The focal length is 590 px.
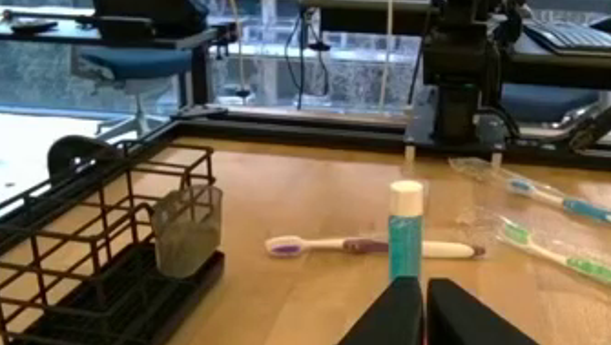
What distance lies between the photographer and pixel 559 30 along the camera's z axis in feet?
4.114

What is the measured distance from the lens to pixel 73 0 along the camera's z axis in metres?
3.106

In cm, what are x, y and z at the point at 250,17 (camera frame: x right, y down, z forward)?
(-30.0, -87.9, 345.3)

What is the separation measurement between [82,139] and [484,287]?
0.452m

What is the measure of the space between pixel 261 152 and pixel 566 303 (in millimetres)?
432

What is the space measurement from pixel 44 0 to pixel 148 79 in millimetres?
1233

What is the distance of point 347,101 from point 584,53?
2.233 meters

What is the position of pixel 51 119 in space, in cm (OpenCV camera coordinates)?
(-155.2, -32.1, 383.0)

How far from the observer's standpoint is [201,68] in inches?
90.59

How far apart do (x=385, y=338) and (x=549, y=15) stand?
291.3 centimetres

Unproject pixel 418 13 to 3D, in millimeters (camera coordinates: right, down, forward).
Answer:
(220, -304, 1133)

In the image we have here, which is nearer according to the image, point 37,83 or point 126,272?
point 126,272

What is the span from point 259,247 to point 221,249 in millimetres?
32

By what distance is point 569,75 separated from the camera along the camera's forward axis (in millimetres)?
1087

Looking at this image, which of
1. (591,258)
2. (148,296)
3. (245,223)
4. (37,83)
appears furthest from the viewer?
(37,83)

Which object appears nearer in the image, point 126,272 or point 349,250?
point 126,272

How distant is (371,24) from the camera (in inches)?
46.22

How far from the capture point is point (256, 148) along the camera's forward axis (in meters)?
0.760

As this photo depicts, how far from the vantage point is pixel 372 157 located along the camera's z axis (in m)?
0.733

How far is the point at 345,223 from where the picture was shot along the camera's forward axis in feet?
1.816

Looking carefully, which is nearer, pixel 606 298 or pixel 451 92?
pixel 606 298

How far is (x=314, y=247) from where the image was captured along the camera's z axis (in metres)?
0.505

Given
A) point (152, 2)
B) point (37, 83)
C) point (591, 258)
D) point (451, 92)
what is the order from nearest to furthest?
point (591, 258)
point (451, 92)
point (152, 2)
point (37, 83)
